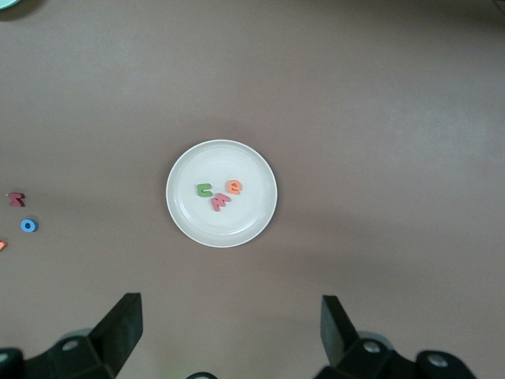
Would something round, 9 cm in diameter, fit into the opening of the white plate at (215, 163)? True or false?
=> True
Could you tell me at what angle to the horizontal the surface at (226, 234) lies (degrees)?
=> Approximately 20°
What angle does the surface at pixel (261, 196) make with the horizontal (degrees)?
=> Approximately 17°
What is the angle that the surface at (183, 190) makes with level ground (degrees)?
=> Approximately 12°
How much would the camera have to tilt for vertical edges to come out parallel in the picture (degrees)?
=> Approximately 79°
